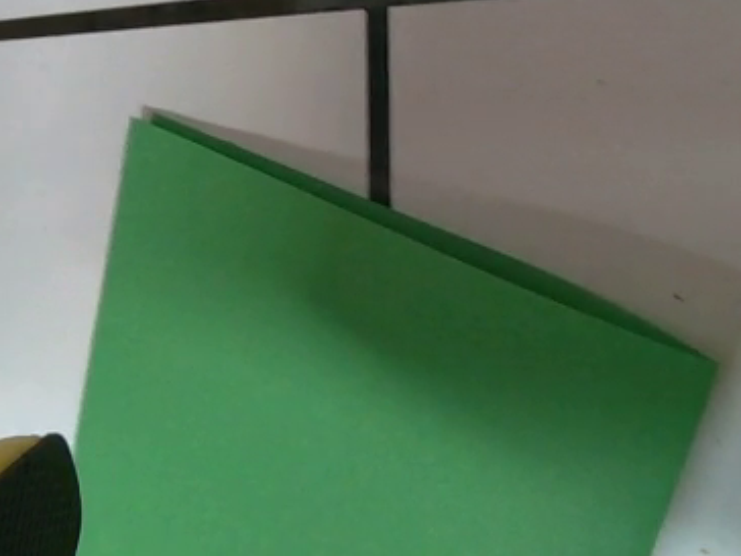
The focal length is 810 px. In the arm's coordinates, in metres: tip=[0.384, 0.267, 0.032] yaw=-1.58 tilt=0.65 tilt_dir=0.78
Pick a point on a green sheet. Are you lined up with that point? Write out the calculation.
Green sheet: at (371, 434)
Going straight down, the gripper lands at: (489, 424)
Offset right in the picture ≈ -0.019 m
Offset up in the picture ≈ -0.004 m
Picture right, in the arm's axes = (cos(yaw), sin(yaw)) = (cos(-1.58), sin(-1.58)) = (-0.009, -1.000)
Picture up, in the arm's axes = (-sin(yaw), cos(yaw)) = (1.000, -0.009)
Move = offset right * picture right + offset up * picture up = -0.019 * (-0.009, -1.000) + (-0.004) * (1.000, -0.009) = (-0.004, 0.019) m
Goal = tip + move = (0.384, 0.267) + (-0.004, 0.019) = (0.380, 0.286) m
Length of the move = sqrt((-0.004)^2 + 0.019^2) = 0.019 m
Lined up (within 0.02 m)? 0.019 < 0.02, so yes
